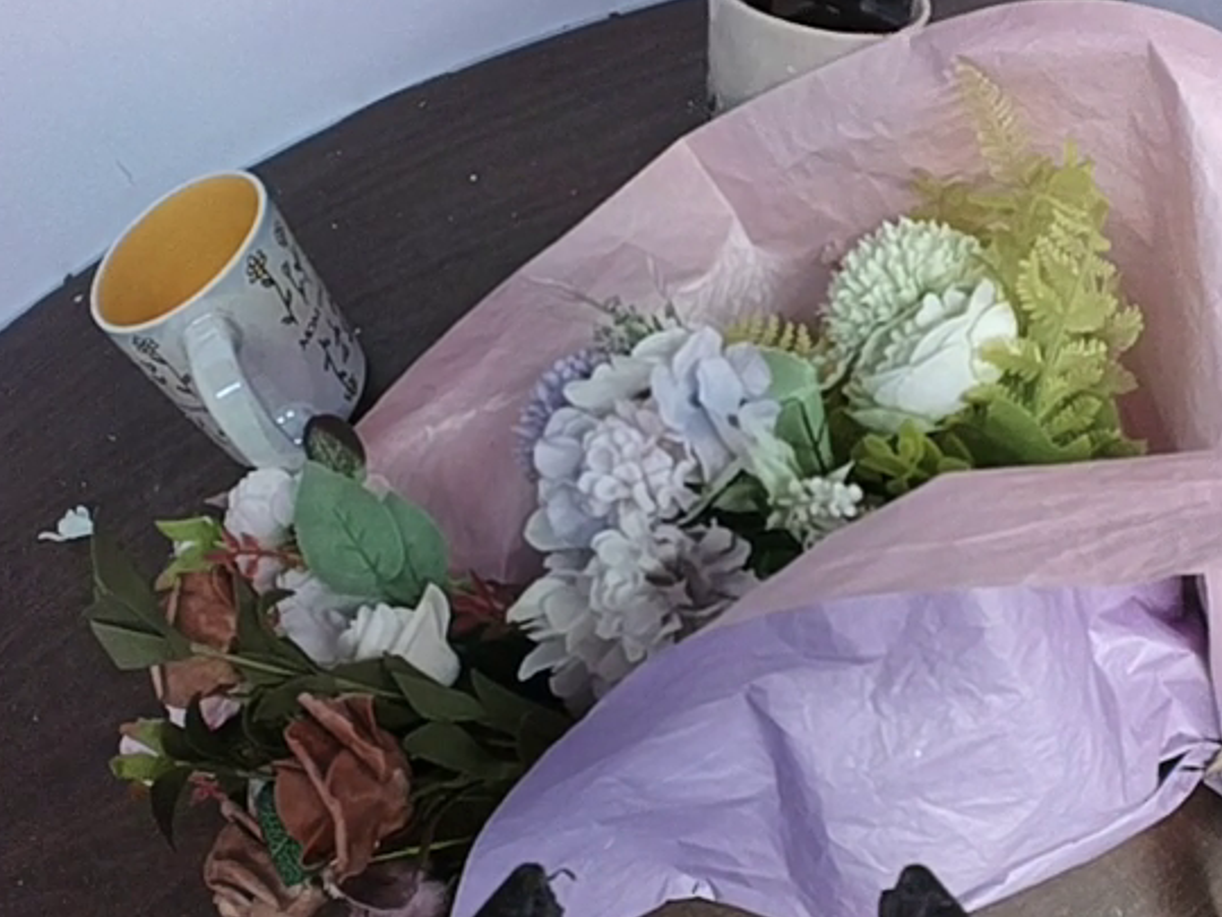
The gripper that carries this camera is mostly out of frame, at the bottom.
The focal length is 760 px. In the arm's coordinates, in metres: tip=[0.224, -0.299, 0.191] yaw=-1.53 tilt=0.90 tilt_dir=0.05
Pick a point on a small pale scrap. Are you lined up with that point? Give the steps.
Small pale scrap: pixel (75, 526)
Going straight down, the gripper lands at: (719, 886)
Offset right in the image ≈ -0.351 m
Offset up in the image ≈ 0.136 m
Image right, in the arm's axes = (cos(yaw), sin(yaw)) = (cos(-1.53), sin(-1.53)) = (0.041, -0.999)
Image up, in the arm's axes = (-sin(yaw), cos(yaw)) = (0.999, 0.041)
Move = offset right × image right + offset up × image up = -0.351 × (0.041, -0.999) + 0.136 × (0.999, 0.041) = (0.121, 0.356) m
Target = tip + move = (0.224, -0.299) + (0.121, 0.356) = (0.345, 0.057) m
Distance to move = √(0.121² + 0.356²) = 0.376 m
Lined up (within 0.02 m)? 0.376 ≥ 0.02, so no
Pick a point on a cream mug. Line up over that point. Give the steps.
Cream mug: pixel (207, 293)
Going straight down, the gripper lands at: (719, 886)
Offset right in the image ≈ -0.188 m
Offset up in the image ≈ 0.176 m
Image right, in the arm's axes = (cos(yaw), sin(yaw)) = (cos(-1.53), sin(-1.53)) = (0.041, -0.999)
Image up, in the arm's axes = (-sin(yaw), cos(yaw)) = (0.999, 0.041)
Move = offset right × image right + offset up × image up = -0.188 × (0.041, -0.999) + 0.176 × (0.999, 0.041) = (0.168, 0.195) m
Target = tip + move = (0.224, -0.299) + (0.168, 0.195) = (0.392, -0.104) m
Distance to move = √(0.168² + 0.195²) = 0.257 m
Lined up before the move (within 0.02 m)? 0.257 ≥ 0.02, so no
